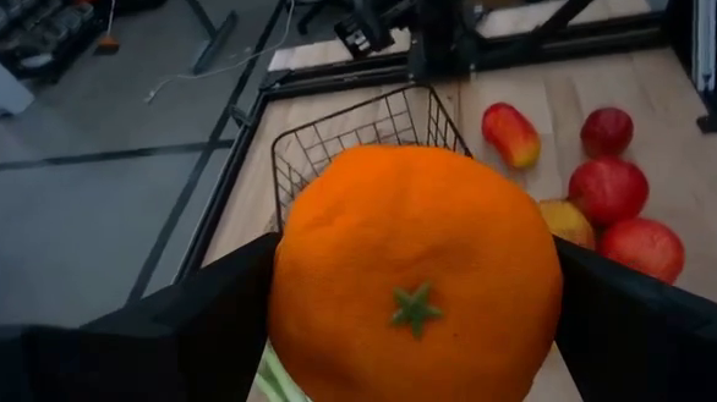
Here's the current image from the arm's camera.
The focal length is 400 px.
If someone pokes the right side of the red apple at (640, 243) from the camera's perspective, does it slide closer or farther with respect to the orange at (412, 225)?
Closer.
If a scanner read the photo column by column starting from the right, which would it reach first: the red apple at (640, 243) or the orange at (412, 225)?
The red apple.
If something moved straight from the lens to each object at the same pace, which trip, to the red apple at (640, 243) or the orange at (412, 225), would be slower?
The red apple.
